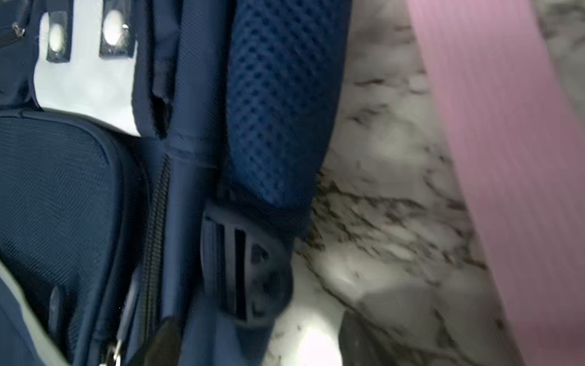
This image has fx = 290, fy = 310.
1. Give me the range from the camera to the black buckle @ (247, 272).
1) 3.0 centimetres
2) 5.0 centimetres
3) 1.8 centimetres
4) 8.3 centimetres
4
2. Estimate how far from the lens the spot at (309, 357) is.
1) 6.0 centimetres
2) 10.9 centimetres
2
3. Could you check which is nearer to the camera, the spot at (433, 225) or the spot at (123, 295)?
1) the spot at (123, 295)
2) the spot at (433, 225)
2
